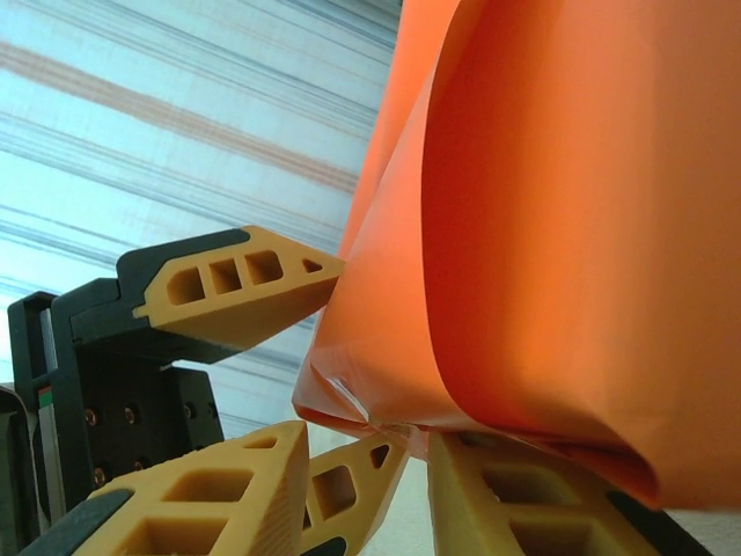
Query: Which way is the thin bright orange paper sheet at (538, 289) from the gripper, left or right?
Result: right
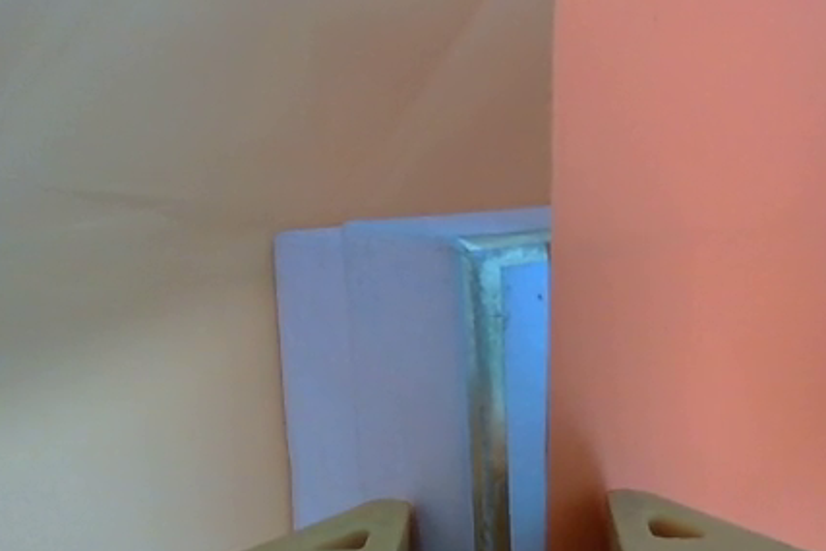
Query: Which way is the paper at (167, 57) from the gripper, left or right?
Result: left
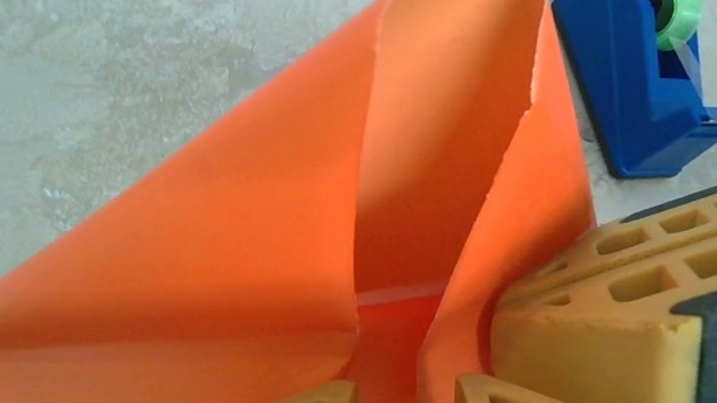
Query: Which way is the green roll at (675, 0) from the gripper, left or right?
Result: right
